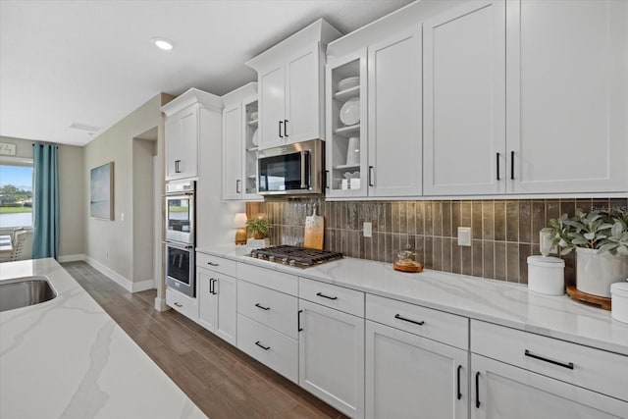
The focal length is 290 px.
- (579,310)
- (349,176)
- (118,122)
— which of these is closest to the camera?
(579,310)

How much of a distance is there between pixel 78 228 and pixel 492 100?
802 centimetres

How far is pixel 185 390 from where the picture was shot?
2.09m

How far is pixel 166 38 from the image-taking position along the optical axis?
233cm

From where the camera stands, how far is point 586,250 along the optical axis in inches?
50.9

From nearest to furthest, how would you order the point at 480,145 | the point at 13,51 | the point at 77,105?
the point at 480,145 → the point at 13,51 → the point at 77,105

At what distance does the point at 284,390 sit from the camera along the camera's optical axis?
207 cm

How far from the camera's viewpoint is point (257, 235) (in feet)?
10.0

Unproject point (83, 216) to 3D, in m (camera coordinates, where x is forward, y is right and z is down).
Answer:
(6.57, -5.20, 0.16)

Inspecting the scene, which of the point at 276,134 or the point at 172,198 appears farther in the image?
the point at 172,198

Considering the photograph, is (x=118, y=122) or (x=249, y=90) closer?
(x=249, y=90)

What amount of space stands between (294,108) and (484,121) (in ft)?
4.42

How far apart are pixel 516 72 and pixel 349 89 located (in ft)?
3.24

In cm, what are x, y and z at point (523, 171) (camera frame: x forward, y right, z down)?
(139, 100, -18)

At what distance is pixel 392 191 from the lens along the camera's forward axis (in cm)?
183

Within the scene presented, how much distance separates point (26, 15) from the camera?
6.69 feet

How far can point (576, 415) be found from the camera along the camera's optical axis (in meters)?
1.05

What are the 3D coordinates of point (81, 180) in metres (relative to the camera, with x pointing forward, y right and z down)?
(6.54, -5.22, -0.66)

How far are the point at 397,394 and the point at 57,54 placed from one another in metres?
3.73

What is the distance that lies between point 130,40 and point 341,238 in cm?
237

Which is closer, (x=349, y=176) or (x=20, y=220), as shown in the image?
(x=349, y=176)

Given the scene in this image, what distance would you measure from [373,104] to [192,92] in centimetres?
200

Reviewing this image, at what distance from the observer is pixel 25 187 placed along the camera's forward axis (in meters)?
5.84
